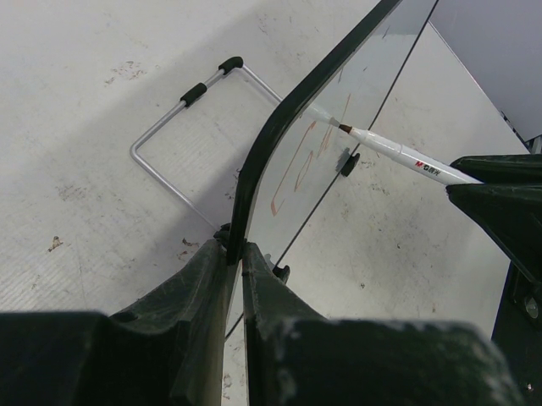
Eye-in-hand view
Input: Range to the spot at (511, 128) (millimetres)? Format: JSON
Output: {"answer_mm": 754}
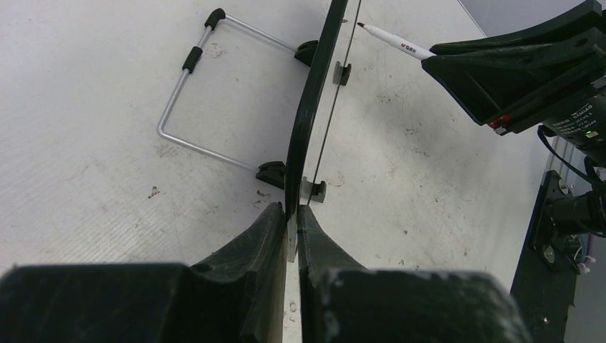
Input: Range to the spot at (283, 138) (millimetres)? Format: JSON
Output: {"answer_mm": 330}
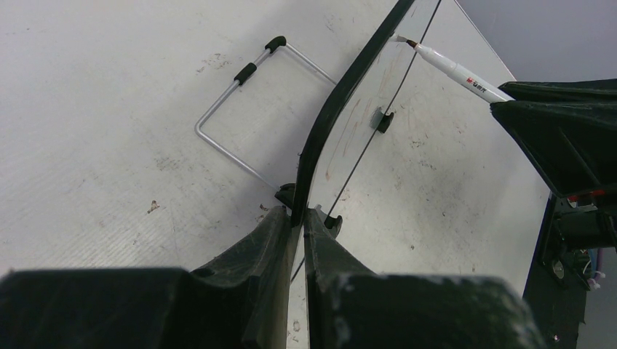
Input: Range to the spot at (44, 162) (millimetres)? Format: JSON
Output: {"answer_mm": 226}
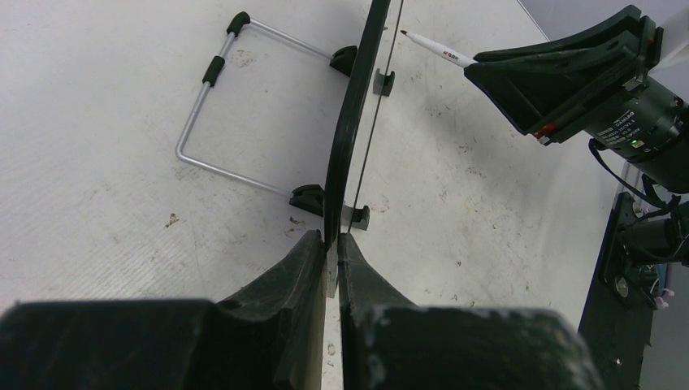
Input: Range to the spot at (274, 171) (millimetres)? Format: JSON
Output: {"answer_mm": 305}
